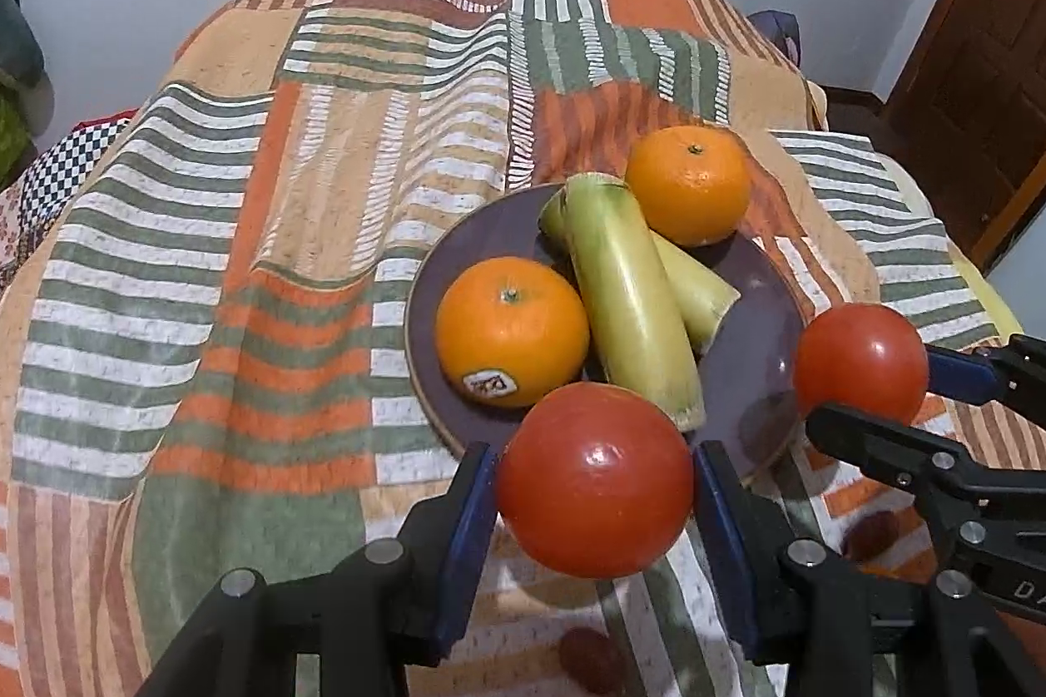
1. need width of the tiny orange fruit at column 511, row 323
6.0 centimetres
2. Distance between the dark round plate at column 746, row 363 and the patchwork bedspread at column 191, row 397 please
26.0 centimetres
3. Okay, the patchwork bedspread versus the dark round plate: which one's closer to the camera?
The patchwork bedspread
